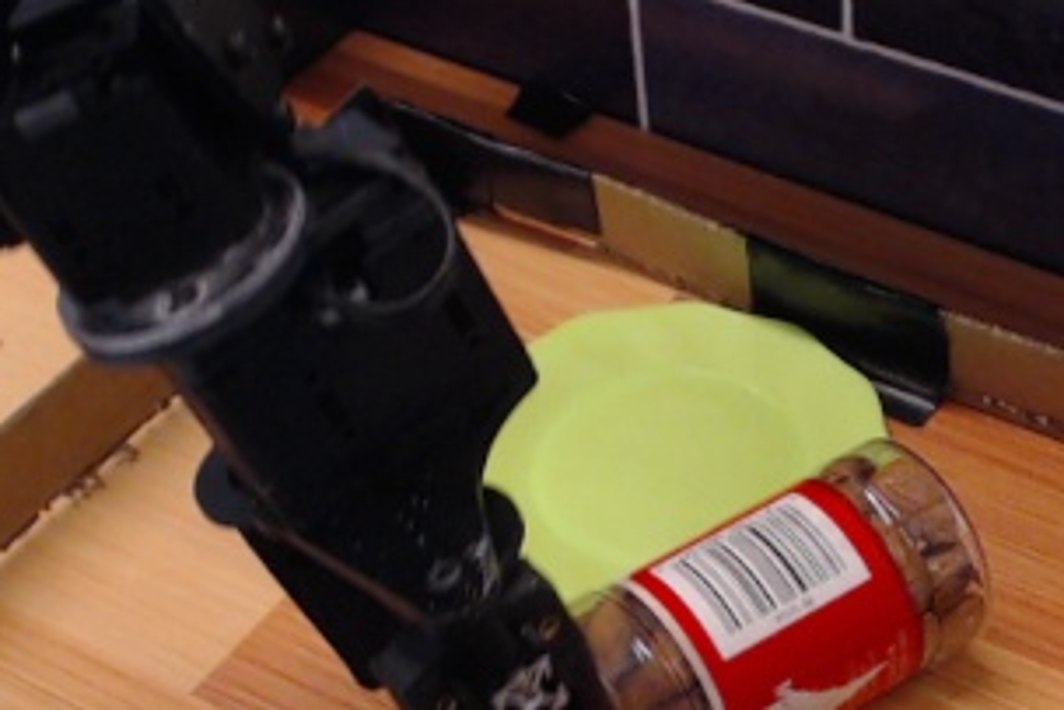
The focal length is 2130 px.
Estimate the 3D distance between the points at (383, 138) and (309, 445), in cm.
4.7
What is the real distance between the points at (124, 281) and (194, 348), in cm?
1.4
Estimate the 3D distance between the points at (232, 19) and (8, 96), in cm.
3.4
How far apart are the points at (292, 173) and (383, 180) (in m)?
0.020
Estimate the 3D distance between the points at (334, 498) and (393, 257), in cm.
3.9
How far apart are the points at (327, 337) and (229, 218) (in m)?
0.025
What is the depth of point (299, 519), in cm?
32.4
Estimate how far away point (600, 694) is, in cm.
33.7
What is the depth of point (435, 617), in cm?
30.5
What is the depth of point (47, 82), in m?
0.285
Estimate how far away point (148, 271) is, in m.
0.299
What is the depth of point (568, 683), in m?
0.332
